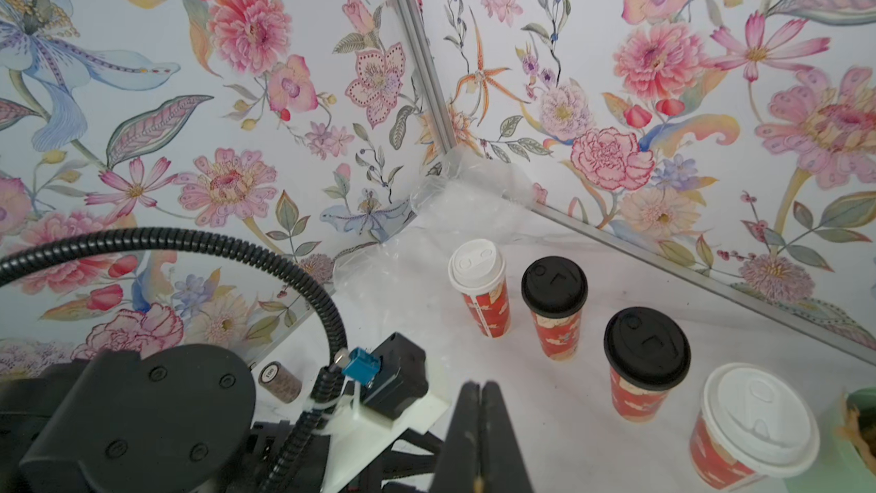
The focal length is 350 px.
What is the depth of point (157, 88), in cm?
51.1
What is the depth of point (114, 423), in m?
0.134
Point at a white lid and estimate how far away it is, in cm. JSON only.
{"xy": [759, 419], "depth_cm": 31.6}
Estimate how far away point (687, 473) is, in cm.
44.1
